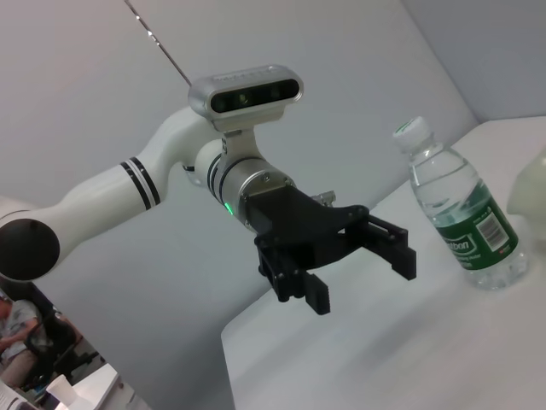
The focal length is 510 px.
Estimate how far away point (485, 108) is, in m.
0.898
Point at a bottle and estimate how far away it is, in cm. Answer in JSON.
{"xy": [461, 211], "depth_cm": 46.9}
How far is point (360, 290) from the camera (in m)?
0.674
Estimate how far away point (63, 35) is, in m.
0.799
